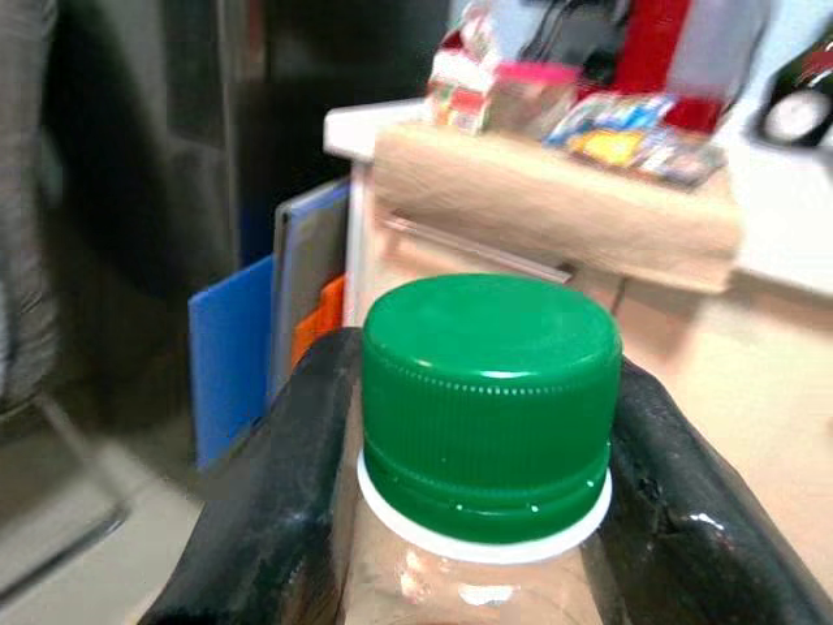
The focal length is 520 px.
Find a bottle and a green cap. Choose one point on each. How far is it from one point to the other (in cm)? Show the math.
Bottle: at (797, 117), depth ≈ 70.5 cm
Green cap: at (490, 383), depth ≈ 5.4 cm
Difference across the image ≈ 57.7 cm
Depth difference = 70.5 - 5.4 = 65.1 cm
Distance = sqrt(difference across the image^2 + depth difference^2) = sqrt(57.7^2 + 65.1^2) = 87.0 cm
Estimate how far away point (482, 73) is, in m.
0.506
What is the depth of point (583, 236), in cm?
42.7
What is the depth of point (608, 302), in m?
0.461
